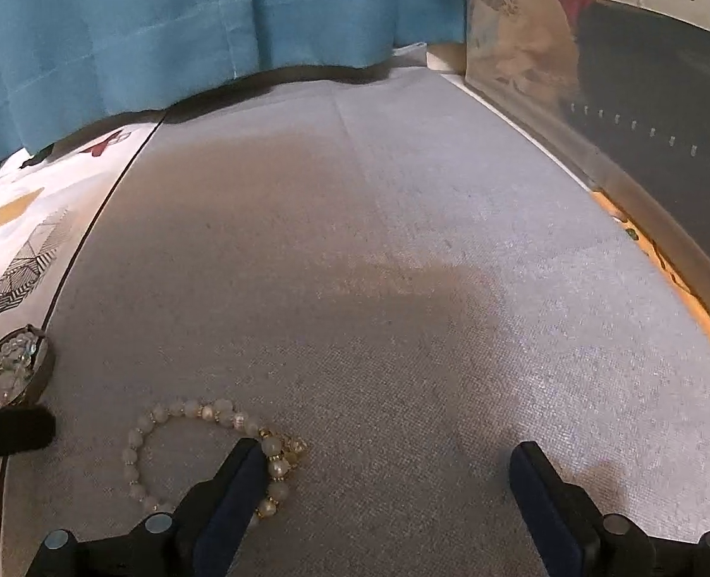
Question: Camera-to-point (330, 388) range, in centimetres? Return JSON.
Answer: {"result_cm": 13.6}

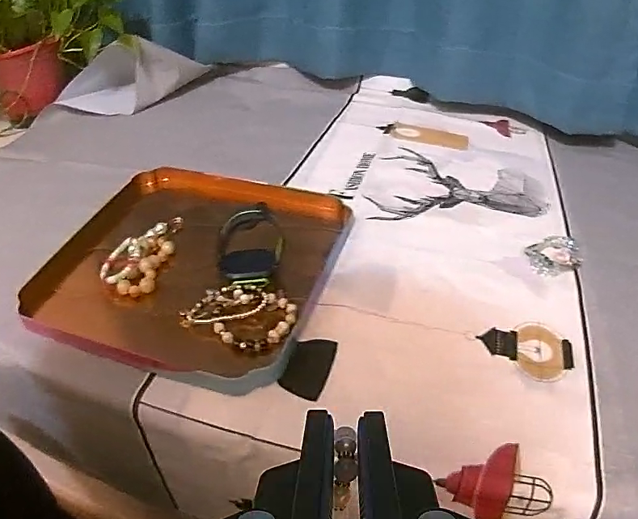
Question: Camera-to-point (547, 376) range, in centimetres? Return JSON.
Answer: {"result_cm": 34.6}

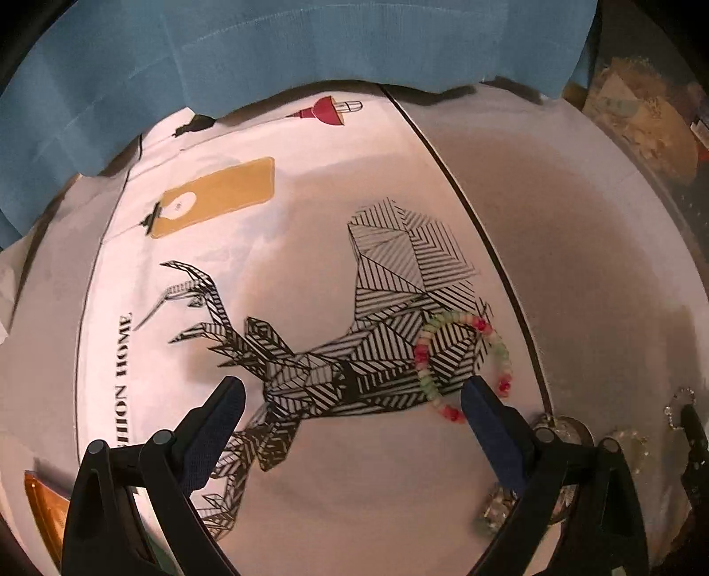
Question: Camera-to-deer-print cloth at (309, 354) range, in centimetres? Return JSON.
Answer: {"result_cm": 13.0}

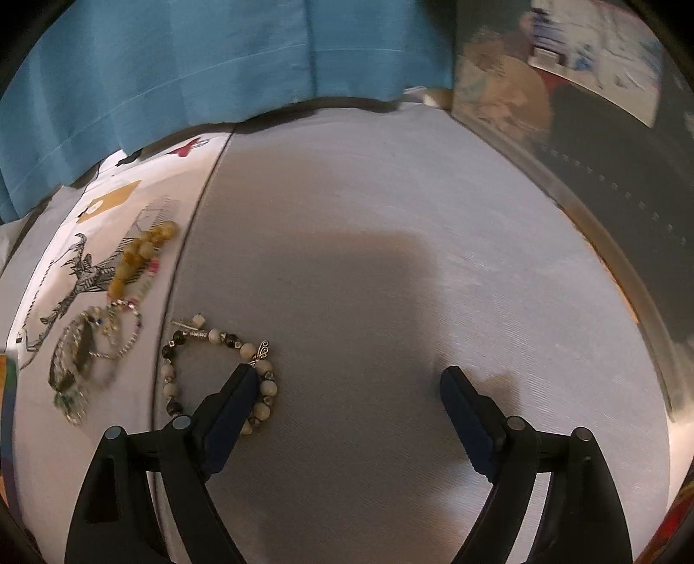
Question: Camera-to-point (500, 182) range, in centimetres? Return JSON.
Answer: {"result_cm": 22.0}

